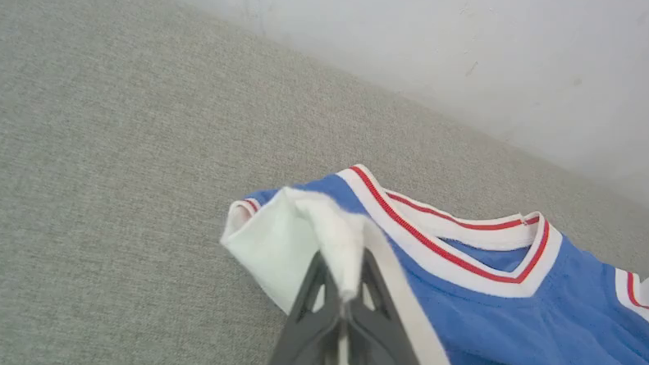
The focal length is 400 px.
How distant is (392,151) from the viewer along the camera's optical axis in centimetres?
29.3

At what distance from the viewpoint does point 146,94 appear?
23.5cm

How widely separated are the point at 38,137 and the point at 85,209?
0.045m

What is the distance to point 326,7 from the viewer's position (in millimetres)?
429

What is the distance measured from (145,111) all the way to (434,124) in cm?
22.9

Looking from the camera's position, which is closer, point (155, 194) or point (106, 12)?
point (155, 194)

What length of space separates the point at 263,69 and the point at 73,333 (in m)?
0.207

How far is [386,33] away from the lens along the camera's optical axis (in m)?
0.446

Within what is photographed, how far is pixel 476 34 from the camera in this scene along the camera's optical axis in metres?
0.438

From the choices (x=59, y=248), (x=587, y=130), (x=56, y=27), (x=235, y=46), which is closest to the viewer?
(x=59, y=248)

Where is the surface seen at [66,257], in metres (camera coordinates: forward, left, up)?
(0.166, 0.103, -0.030)

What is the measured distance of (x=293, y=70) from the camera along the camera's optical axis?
1.029ft

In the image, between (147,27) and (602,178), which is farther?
(602,178)

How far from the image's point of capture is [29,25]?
0.776ft

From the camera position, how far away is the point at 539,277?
9.52 inches

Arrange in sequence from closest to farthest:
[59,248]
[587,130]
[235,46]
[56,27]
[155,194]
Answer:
[59,248], [155,194], [56,27], [235,46], [587,130]

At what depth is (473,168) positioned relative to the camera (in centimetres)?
32.8

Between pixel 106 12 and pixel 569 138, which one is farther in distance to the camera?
pixel 569 138

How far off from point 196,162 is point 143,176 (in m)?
0.027

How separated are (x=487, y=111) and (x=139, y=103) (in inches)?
17.03

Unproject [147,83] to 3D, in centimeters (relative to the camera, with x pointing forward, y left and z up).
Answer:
(24.1, 10.1, 5.6)

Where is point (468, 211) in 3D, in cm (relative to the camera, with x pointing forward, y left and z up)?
(28.3, -10.2, -2.1)

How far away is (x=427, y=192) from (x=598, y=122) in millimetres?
396
